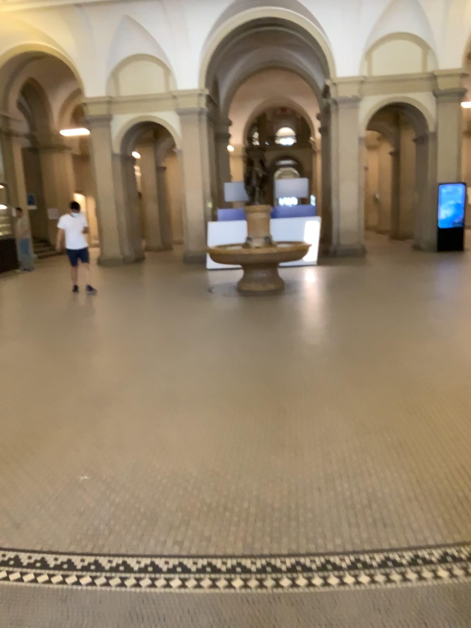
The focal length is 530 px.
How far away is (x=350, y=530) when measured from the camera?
238 cm

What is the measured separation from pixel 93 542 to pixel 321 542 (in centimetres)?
102

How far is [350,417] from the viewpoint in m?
3.64

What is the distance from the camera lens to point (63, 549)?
235 centimetres

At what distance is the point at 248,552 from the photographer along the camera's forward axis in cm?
226

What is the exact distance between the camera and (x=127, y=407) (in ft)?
13.2

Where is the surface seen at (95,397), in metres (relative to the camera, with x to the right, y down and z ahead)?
(-1.13, 0.69, 4.26)

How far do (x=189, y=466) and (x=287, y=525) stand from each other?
0.80 metres

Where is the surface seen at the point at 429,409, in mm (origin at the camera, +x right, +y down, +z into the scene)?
(1345, 680, 3691)

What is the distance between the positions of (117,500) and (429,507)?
5.06 feet

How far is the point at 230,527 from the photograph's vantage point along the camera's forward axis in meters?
2.44

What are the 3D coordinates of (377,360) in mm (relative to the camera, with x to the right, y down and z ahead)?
(1297, 445, 4859)

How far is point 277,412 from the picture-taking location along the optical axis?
3.80 meters

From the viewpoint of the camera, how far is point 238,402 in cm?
402

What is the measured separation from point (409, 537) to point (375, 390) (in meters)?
1.89

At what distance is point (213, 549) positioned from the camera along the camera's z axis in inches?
89.9

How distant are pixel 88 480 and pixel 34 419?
1142 millimetres
